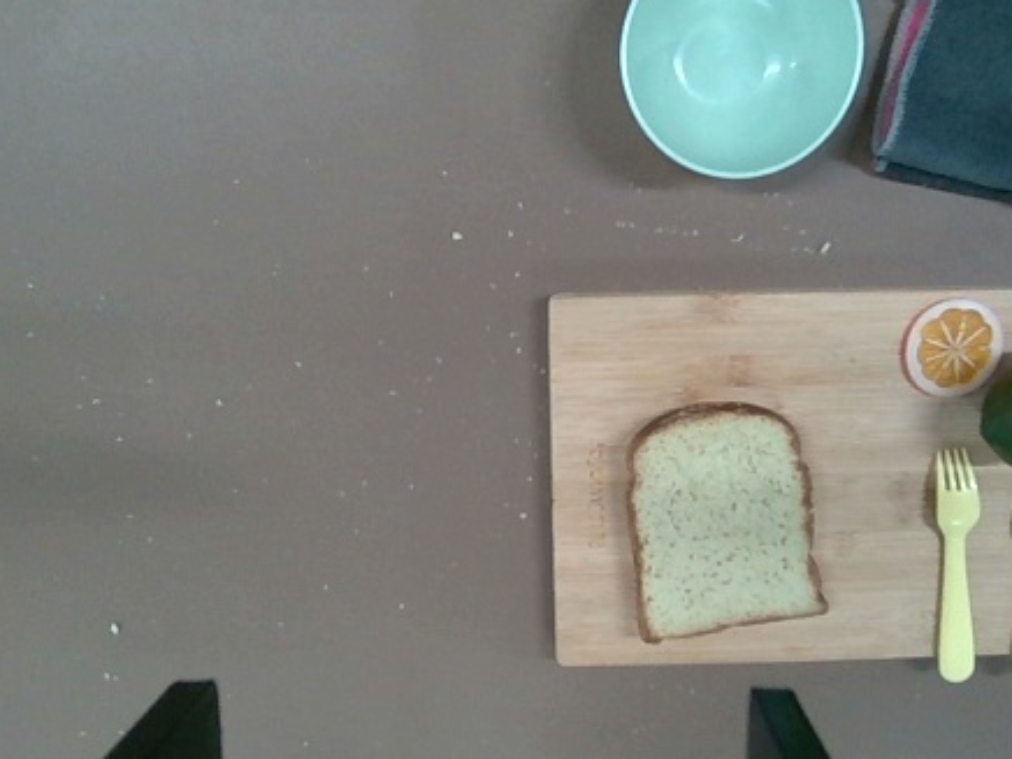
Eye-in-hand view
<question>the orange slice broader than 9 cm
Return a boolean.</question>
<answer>false</answer>
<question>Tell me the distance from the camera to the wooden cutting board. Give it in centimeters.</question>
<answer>52 cm</answer>
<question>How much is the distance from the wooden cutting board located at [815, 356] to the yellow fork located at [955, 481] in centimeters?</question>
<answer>11 cm</answer>
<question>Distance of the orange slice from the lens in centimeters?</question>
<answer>51 cm</answer>
